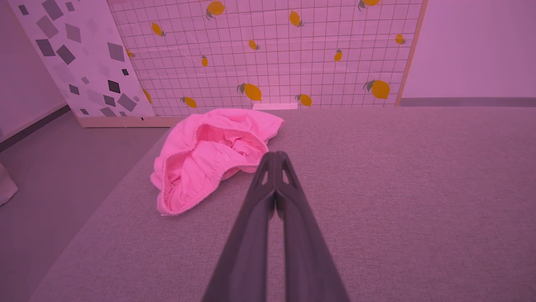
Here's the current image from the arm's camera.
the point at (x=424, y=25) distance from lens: 34 inches
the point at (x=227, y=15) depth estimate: 31 inches
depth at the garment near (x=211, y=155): 12 inches
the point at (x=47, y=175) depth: 38 inches
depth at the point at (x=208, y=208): 11 inches
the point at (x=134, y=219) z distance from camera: 11 inches
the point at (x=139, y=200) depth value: 12 inches
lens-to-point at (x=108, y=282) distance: 8 inches
